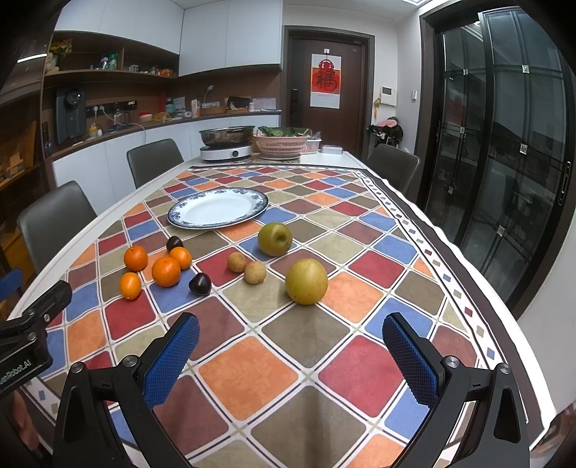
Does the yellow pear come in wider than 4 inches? nope
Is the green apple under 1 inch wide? nope
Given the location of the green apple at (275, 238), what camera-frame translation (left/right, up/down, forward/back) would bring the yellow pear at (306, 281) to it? 1.5 inches to the left; 1.8 inches up; 2.8 inches forward
